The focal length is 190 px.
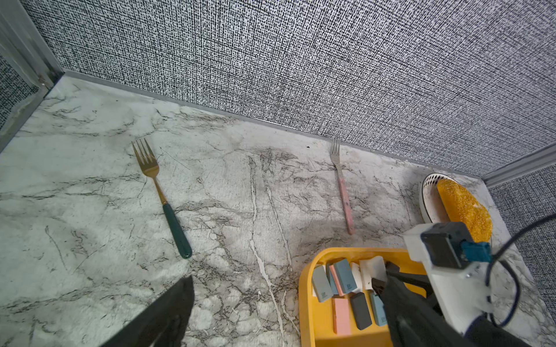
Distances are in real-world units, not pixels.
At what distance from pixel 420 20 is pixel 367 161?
26.3 centimetres

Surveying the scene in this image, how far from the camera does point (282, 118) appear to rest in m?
0.454

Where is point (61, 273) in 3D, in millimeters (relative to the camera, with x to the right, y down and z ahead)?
(-260, 107, 227)

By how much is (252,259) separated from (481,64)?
0.530 m

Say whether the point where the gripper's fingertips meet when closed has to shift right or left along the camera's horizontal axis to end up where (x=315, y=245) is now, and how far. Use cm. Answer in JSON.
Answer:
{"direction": "right", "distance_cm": 5.6}

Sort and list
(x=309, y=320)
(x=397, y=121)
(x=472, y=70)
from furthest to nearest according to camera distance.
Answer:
(x=397, y=121) → (x=472, y=70) → (x=309, y=320)

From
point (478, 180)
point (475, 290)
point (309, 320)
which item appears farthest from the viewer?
point (478, 180)

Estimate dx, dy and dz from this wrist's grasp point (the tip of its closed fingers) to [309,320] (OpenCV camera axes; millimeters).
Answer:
(31, 118, 146)

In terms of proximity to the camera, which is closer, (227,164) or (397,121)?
(227,164)

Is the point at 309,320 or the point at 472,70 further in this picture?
the point at 472,70

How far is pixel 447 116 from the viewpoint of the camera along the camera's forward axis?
18.28 inches

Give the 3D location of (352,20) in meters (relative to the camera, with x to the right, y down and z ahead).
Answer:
(0.108, -0.232, 0.308)

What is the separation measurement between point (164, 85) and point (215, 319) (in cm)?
39.5

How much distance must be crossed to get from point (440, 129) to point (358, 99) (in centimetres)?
24.9

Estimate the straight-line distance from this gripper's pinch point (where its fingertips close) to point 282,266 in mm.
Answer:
233

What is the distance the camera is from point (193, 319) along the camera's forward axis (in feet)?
0.813

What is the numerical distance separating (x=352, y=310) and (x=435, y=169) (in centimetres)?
46.7

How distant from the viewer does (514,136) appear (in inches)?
20.26

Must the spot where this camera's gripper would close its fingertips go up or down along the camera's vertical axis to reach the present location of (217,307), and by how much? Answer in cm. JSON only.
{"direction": "down", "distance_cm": 11.5}

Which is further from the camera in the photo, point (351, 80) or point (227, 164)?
point (351, 80)

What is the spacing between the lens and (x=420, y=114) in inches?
18.01

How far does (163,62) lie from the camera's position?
0.352 metres

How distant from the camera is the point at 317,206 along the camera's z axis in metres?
0.381

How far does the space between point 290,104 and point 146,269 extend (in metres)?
0.371

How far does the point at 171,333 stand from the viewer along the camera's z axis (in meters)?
0.079

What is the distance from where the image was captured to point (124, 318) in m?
0.228

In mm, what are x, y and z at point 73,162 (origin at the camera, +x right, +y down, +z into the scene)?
(-302, -19, 278)
